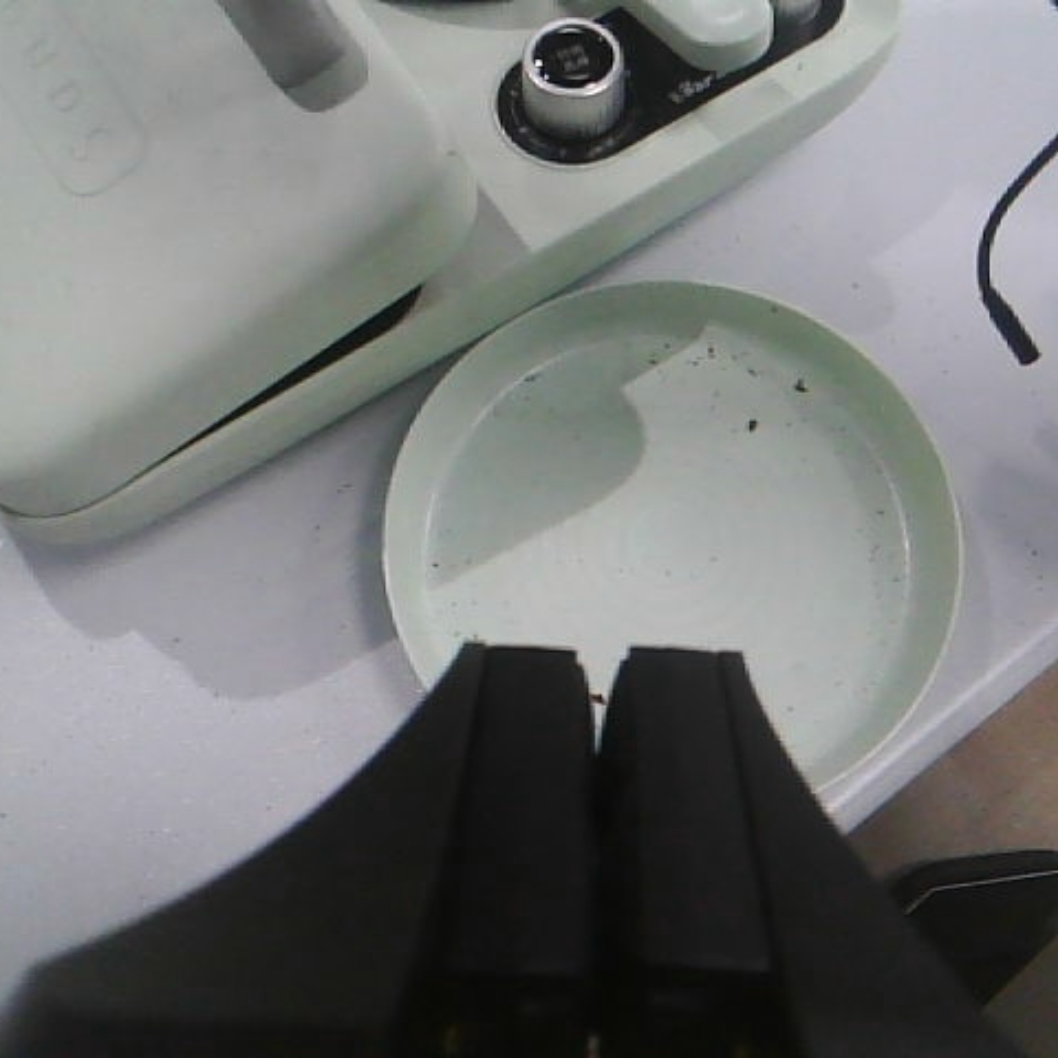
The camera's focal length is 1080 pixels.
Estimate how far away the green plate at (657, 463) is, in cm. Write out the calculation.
Real size ~ 18.3 cm
Opposite edges: (407, 439), (956, 585)
Apparent size = sqrt((956 - 407)**2 + (585 - 439)**2) = 568 px
Distance from the camera = focal length * real size / apparent size = 1080 * 18.3 / 568 = 34.8 cm
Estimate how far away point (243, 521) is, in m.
0.367
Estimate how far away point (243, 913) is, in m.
0.067
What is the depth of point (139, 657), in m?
0.349
